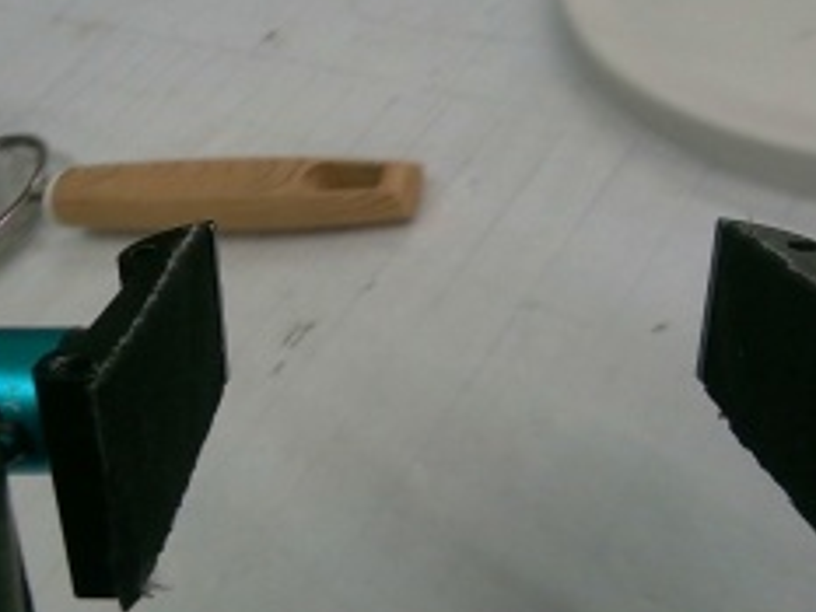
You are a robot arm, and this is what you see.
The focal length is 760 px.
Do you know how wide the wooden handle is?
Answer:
2.0 cm.
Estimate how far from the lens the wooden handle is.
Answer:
20.3 cm.
